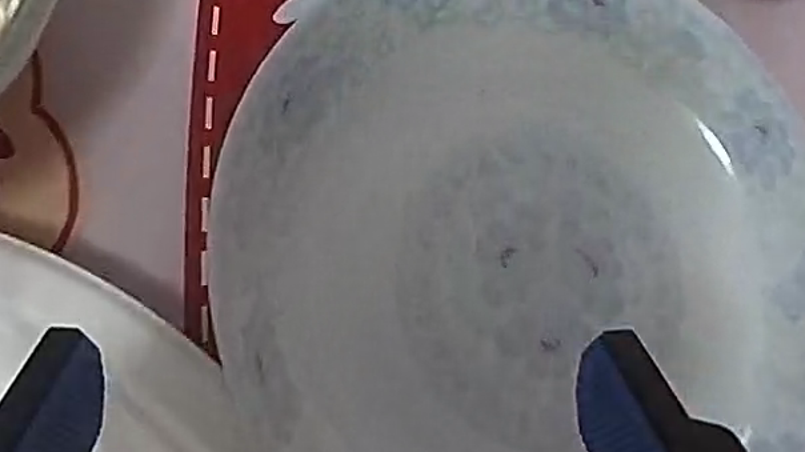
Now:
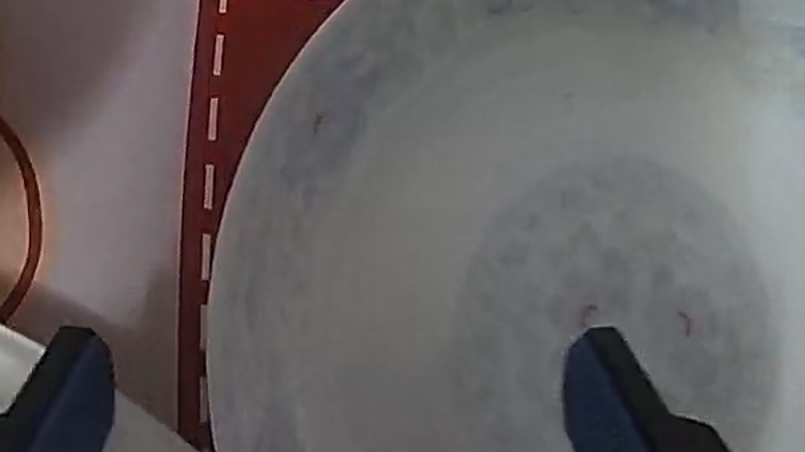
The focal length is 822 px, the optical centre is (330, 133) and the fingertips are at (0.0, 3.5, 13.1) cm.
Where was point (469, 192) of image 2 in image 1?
[407, 161]
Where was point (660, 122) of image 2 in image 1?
[564, 106]
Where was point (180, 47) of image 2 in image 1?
[182, 59]
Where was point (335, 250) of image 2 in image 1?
[302, 202]
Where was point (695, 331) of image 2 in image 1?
[601, 272]
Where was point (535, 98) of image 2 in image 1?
[457, 89]
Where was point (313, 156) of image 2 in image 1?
[283, 130]
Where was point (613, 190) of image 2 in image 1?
[525, 159]
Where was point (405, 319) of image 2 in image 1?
[359, 255]
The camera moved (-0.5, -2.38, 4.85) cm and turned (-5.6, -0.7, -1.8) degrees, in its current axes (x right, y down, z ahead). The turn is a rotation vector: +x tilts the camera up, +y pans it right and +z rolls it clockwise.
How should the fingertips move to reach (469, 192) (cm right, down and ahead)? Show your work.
Match in image 1: (407, 161)
Lens distortion: small
Corrected for the turn = (407, 161) rotated by (5.6, 0.7, 1.8) degrees = (418, 83)
Disparity in y = 83 - 192 = -109 px
Pixels from centre = 83 - 133 = -50 px
Depth = (focal length * move down - pixels from centre * move ahead) / disparity = (822 * (-2.38) - (-50) * 4.85) / (-109) = (-1956.36 - (-242.5)) / (-109) = -1713.86 / (-109) = 15.7 cm
Right of the camera = (x - centre x) * depth / focal length = (469 - 330) * 15.7 / 822 = 2.7 cm
Down from the camera = (y - centre y) * depth / focal length = (192 - 133) * 15.7 / 822 = 1.1 cm
Offset = (right, down, depth) - fingertips = (2.7, 1.1, 15.7) - (0.0, 3.5, 13.1) = (2.7, -2.4, 2.6) cm
Is that point where the fingertips would close? no
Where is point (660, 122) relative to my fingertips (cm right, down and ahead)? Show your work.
Match in image 1: (564, 106)
Lens distortion: large, but it mostly cancels out here
Corrected for the turn = (564, 106) rotated by (5.6, 0.7, 1.8) degrees = (579, 32)
Disparity in y = 32 - 122 = -90 px
Pixels from centre = 32 - 133 = -101 px
Depth = (focal length * move down - pixels from centre * move ahead) / disparity = (822 * (-2.38) - (-101) * 4.85) / (-90) = (-1956.36 - (-489.85)) / (-90) = -1466.51 / (-90) = 16.3 cm
Right of the camera ~ 6.9 cm
Down from the camera ~ -0.3 cm
Offset = (right, down, depth) - fingertips = (6.9, -0.3, 16.3) - (0.0, 3.5, 13.1) = (6.9, -3.8, 3.2) cm
Is that point where the fingertips would close? no
